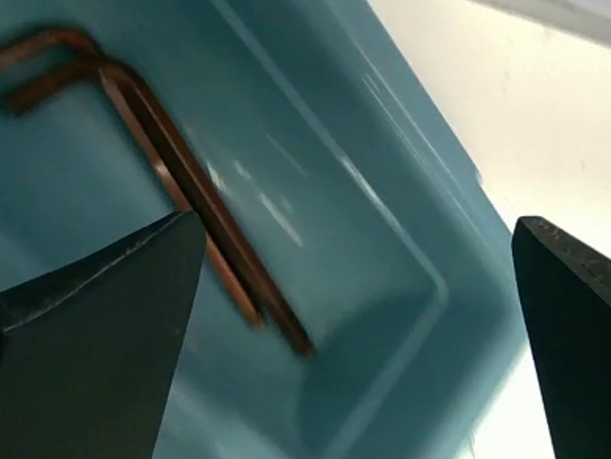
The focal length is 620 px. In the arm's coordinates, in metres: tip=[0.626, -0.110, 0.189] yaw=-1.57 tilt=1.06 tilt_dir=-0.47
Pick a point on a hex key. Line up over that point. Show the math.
Hex key: at (22, 49)
Where the gripper would land: (165, 199)
Gap right in the picture: about -0.053 m
Gap up in the picture: about 0.056 m
Picture right, in the arm's axes = (cos(yaw), sin(yaw)) = (cos(-1.57), sin(-1.57)) = (0.001, -1.000)
Picture up, in the arm's axes = (-sin(yaw), cos(yaw)) = (1.000, 0.001)
Move = gap right * picture right + gap up * picture up = -0.053 * (0.001, -1.000) + 0.056 * (1.000, 0.001) = (0.056, 0.053) m
Goal = tip + move = (0.626, -0.110) + (0.056, 0.053) = (0.682, -0.057) m
Length of the move = sqrt(0.056^2 + 0.053^2) = 0.077 m
Lined up already (within 0.02 m)? 0.077 >= 0.02, so no
